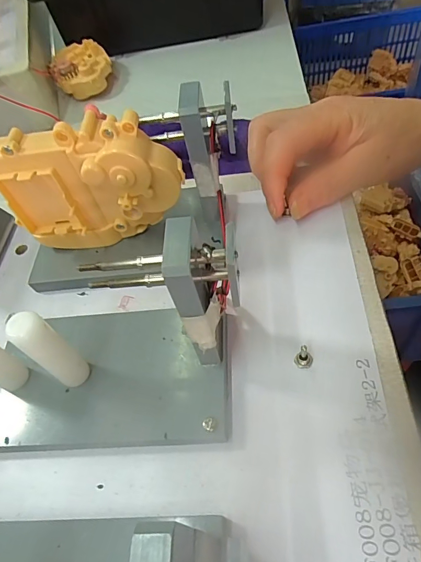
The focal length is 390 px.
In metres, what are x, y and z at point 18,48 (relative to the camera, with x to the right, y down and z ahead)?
(-0.218, -0.263, 0.469)

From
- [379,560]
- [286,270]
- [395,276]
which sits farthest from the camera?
[395,276]

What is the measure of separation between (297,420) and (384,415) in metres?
0.039

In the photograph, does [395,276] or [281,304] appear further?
[395,276]

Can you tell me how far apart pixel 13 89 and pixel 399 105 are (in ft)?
1.327

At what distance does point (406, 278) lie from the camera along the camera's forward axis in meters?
0.705

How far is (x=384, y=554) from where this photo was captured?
14.0cm

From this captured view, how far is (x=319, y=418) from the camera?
0.174 metres

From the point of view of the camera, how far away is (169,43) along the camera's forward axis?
22.20 inches

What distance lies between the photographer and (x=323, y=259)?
0.228 metres

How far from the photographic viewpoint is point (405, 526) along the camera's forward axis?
0.144 metres

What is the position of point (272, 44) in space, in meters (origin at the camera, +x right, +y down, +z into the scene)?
(0.085, -0.317, 0.537)

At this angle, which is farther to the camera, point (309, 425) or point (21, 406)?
point (21, 406)

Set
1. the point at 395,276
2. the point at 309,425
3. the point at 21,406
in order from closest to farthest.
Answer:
the point at 309,425, the point at 21,406, the point at 395,276

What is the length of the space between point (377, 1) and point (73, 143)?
80.94 inches

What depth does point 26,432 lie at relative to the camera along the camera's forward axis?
7.30 inches

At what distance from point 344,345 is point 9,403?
0.169 metres

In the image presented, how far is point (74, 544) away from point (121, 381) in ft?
0.224

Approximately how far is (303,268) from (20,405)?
0.166 meters

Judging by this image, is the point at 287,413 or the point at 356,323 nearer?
the point at 287,413

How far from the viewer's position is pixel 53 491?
17.6 cm

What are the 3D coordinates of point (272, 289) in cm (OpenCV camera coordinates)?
(3.6, 0.5, 22.2)

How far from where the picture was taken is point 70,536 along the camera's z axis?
0.156 meters
